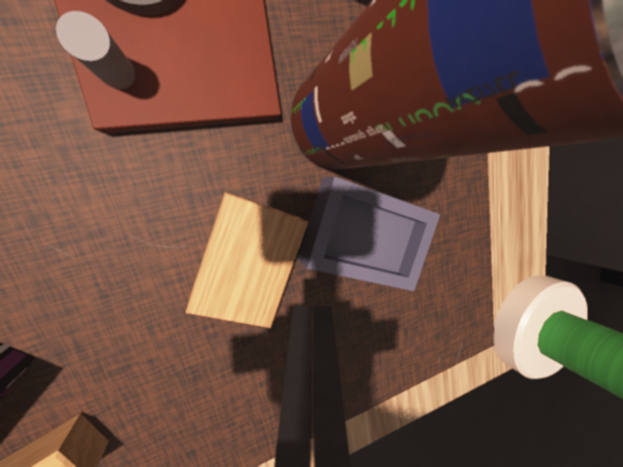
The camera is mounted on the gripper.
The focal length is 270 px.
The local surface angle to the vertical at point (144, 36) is 90°.
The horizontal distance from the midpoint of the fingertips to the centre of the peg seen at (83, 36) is 12.5 cm.
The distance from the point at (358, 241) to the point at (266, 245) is 6.2 cm.
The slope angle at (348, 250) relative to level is 0°.
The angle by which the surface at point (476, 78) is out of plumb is 0°.
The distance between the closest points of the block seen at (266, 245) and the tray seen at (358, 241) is 0.8 cm.
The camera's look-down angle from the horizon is 69°.
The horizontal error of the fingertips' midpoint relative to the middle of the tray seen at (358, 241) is 6.0 cm.
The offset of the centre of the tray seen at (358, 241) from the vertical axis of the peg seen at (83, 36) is 14.7 cm.
